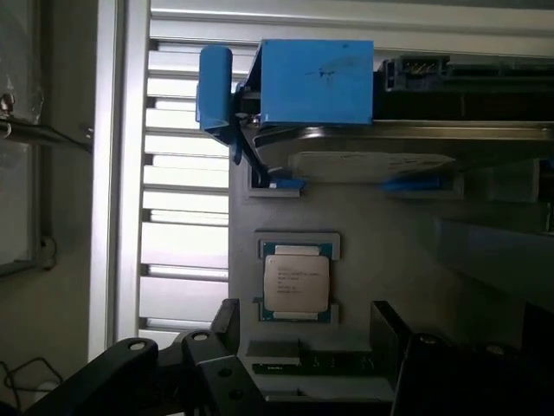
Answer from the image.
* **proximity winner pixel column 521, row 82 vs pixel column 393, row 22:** Pixel column 521, row 82.
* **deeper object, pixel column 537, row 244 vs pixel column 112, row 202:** Pixel column 112, row 202.
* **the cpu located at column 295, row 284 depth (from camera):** 22.3 centimetres.
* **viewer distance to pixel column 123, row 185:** 24.6 centimetres.
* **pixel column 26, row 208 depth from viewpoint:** 98.8 centimetres.
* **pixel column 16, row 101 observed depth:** 92.9 centimetres.
